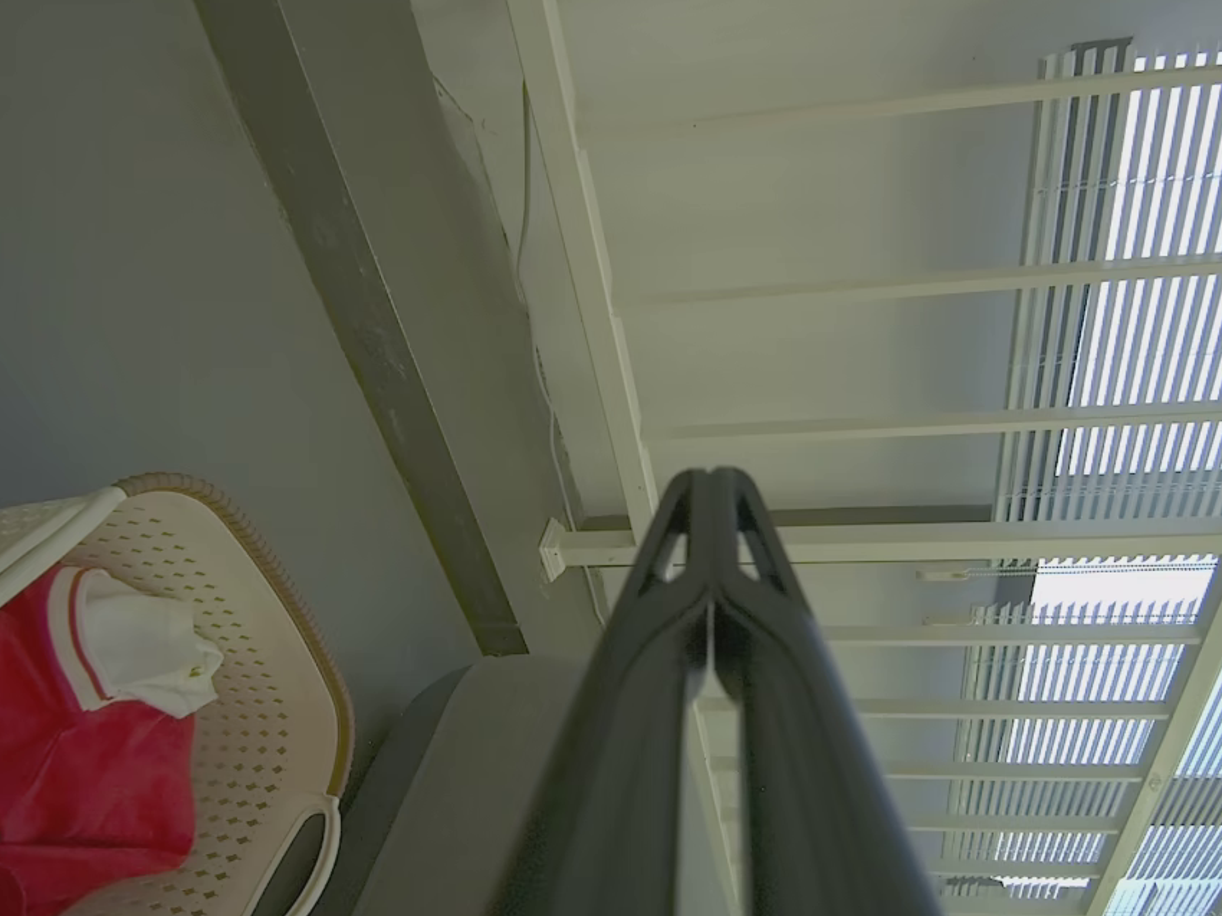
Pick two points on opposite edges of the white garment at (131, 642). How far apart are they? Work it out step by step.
Actual size ~ 9.5 cm
Edges: (50, 636), (218, 649)
Apparent size = sqrt((218 - 50)**2 + (649 - 636)**2) = 169 px
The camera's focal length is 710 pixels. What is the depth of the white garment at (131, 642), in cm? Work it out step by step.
Depth = focal length * actual size / apparent size = 710 * 9.5 / 169 = 39.9 cm
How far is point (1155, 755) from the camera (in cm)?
115.4
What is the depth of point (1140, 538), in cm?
93.5
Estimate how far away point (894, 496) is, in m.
1.130
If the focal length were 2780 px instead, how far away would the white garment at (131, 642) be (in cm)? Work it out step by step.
Depth = focal length * actual size / apparent size = 2780 * 9.5 / 169 = 156.3 cm
